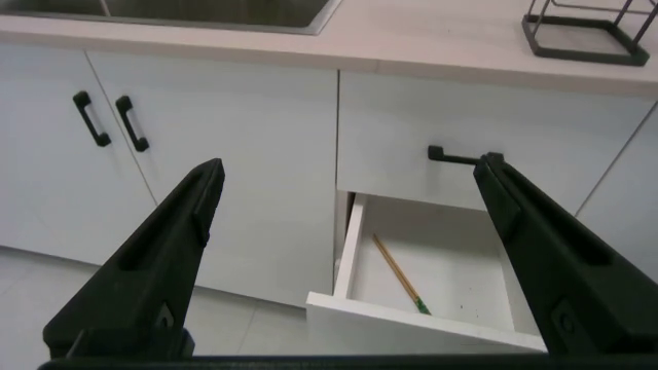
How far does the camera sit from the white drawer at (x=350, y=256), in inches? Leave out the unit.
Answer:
20.6
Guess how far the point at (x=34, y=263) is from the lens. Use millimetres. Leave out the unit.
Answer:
1058
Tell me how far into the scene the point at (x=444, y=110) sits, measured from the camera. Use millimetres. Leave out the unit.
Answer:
444
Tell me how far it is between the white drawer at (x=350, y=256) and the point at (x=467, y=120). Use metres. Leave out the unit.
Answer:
0.259
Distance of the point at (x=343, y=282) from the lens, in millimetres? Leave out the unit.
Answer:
493
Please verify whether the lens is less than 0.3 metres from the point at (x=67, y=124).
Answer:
no
